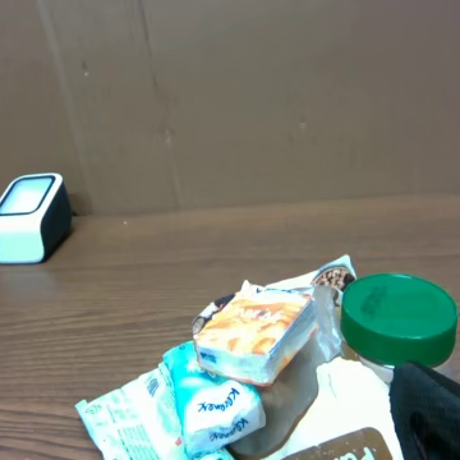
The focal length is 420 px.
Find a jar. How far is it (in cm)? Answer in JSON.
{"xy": [399, 311], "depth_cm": 24.6}
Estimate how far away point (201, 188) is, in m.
0.632
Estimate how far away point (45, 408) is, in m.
0.329
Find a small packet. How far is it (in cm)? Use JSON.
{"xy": [220, 413], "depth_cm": 23.2}
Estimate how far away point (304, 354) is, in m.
0.257
